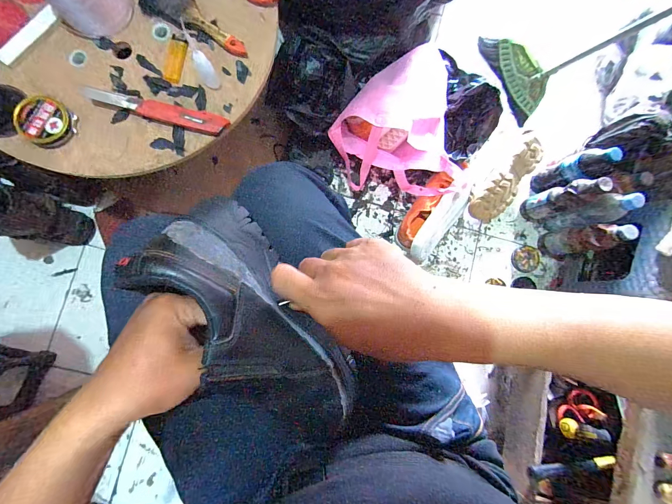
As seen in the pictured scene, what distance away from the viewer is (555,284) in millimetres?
885

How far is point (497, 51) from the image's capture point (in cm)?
89.6

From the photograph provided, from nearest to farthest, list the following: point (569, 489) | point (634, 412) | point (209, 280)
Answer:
point (209, 280) < point (634, 412) < point (569, 489)

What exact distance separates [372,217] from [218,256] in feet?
2.12

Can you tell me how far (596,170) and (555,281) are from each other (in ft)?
1.05

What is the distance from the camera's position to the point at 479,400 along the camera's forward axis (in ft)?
2.71

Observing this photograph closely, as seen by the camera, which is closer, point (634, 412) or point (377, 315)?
point (377, 315)

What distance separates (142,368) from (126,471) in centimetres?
77.6

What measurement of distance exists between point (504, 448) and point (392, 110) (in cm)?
81.3

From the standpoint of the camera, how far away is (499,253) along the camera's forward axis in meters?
0.88

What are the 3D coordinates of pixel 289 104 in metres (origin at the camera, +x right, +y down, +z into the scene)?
(-0.114, -0.365, 0.775)

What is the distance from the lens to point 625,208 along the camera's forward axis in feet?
2.23

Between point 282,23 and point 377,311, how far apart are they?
72.0 cm

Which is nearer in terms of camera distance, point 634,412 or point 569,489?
point 634,412

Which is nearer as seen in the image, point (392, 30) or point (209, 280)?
point (209, 280)

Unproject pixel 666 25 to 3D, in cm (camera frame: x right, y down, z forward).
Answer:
(77.6, -53.2, 73.5)

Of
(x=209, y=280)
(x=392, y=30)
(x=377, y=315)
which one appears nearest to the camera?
(x=377, y=315)

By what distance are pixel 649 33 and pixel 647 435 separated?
36.51 inches

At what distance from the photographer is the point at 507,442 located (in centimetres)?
69.9

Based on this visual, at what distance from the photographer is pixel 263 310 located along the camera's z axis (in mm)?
274

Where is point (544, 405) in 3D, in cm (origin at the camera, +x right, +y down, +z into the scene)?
(41.9, 30.7, 62.9)

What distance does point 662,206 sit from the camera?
2.164 feet

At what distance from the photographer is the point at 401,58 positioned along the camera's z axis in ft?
2.66
